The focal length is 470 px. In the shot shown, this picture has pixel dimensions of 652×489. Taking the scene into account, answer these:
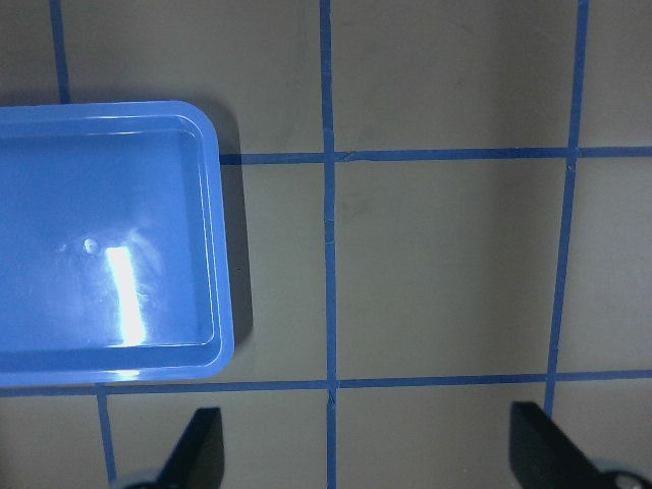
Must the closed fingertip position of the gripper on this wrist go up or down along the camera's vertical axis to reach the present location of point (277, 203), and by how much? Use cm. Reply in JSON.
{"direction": "up", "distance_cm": 9.8}

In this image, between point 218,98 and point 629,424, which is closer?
point 218,98

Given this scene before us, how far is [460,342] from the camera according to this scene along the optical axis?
501mm

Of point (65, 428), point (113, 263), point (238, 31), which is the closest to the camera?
point (238, 31)

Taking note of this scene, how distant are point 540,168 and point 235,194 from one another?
299 mm

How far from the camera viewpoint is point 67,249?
18.42 inches

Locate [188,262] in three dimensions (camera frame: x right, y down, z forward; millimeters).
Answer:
(-139, 18, 475)

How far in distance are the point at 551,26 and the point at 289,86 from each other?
0.816 feet

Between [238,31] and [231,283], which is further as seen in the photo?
[231,283]

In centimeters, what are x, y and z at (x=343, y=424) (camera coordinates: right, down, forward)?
(1.7, 19.6, 51.8)

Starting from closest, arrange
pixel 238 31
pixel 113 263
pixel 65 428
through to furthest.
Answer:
pixel 238 31 → pixel 113 263 → pixel 65 428

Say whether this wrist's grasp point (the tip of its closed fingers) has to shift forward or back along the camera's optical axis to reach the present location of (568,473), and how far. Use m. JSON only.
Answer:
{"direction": "back", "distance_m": 0.050}

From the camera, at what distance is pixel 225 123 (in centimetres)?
44.9

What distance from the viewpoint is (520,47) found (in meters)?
0.44

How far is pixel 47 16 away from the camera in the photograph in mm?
426

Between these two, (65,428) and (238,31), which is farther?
(65,428)

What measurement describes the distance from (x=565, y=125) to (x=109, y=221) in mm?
453

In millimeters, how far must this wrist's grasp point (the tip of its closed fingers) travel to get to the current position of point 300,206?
324

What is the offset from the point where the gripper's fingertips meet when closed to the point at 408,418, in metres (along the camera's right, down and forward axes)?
(0.076, 0.132, 0.358)

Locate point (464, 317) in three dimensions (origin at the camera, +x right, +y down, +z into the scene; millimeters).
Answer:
(142, 76, 495)

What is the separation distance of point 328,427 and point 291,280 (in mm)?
171

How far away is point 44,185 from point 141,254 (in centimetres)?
11.0

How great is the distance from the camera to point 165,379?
0.47 m

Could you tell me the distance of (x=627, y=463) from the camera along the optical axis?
1.762 ft

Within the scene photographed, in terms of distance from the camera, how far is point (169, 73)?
43.8 centimetres

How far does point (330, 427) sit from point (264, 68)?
14.83 inches

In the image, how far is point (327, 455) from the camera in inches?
20.69
